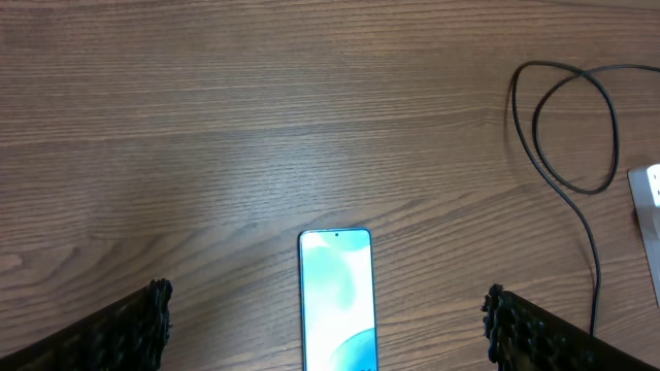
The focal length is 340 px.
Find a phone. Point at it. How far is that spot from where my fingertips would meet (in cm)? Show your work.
Where the fingertips would meet: at (327, 304), depth ≈ 9.5 cm
Phone: at (340, 339), depth ≈ 32.8 cm
Ahead = object depth − fingertip depth = 32.8 − 9.5 = 23.3 cm
Right of the fingertips ≈ 1.1 cm
Down from the fingertips ≈ 11.7 cm
Total distance = √(ahead² + right² + down²) = √(23.3² + 1.1² + 11.7²) = 26.1 cm
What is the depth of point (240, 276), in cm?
31.4
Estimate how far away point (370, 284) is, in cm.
34.2
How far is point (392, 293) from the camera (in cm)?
35.7
